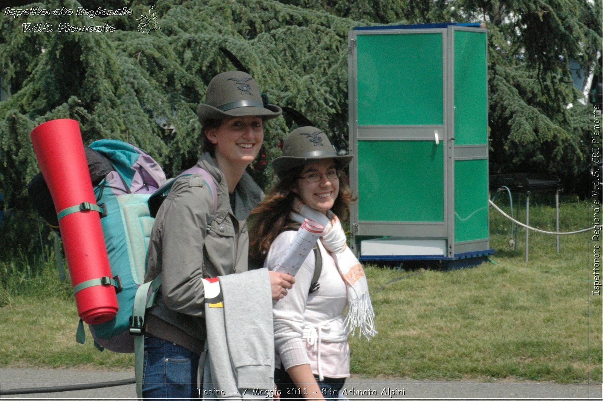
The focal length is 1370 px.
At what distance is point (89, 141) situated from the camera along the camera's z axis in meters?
13.0

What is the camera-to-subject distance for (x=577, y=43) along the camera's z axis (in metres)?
19.4

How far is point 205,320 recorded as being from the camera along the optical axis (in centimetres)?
410

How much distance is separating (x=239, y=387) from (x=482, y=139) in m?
12.9

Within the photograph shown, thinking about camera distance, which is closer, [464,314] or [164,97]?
[464,314]

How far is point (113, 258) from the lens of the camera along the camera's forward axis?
4.30 metres

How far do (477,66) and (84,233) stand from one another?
1269cm

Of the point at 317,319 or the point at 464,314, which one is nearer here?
the point at 317,319

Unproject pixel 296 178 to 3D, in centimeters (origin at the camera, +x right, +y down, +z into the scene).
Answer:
(-2, -8, 514)

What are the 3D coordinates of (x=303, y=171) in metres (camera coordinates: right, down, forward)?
(0.01, -0.11, 5.09)

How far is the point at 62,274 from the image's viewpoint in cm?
509

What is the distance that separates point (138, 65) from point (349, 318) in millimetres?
9709

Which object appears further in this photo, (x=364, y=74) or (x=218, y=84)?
(x=364, y=74)

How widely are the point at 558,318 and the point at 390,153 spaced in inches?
186

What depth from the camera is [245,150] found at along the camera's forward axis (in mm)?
4586

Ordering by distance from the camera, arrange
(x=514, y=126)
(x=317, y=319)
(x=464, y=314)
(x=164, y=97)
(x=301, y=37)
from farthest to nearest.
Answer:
(x=514, y=126) > (x=301, y=37) > (x=164, y=97) > (x=464, y=314) > (x=317, y=319)

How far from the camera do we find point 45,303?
1308 cm

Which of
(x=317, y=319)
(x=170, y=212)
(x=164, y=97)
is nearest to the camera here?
(x=170, y=212)

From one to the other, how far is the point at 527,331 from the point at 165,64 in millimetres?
5560

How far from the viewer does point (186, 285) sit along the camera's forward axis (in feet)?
13.0

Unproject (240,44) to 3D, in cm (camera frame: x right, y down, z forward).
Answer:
(-65, -166, 1455)

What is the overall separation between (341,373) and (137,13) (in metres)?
12.2

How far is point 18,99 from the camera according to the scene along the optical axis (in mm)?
13570
